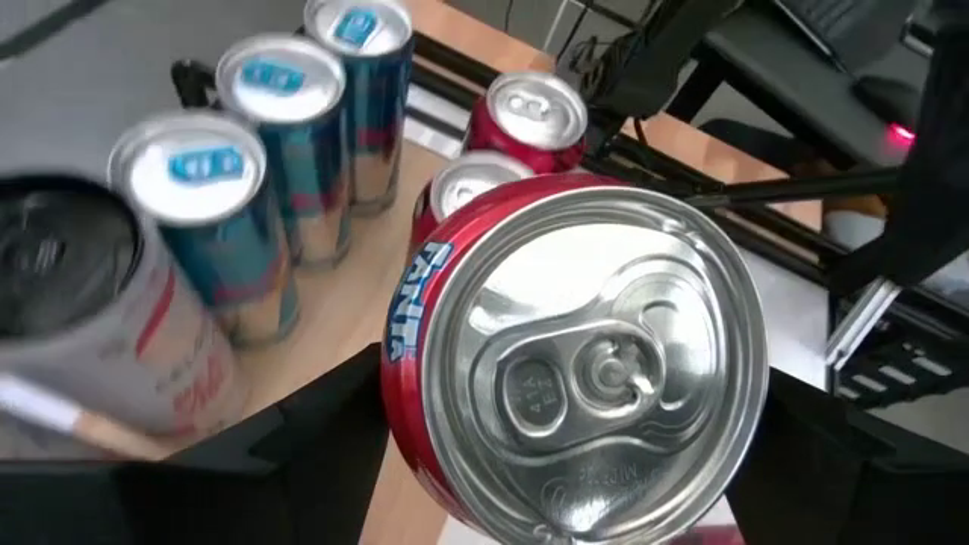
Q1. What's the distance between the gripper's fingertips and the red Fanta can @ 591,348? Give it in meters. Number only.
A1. 0.040

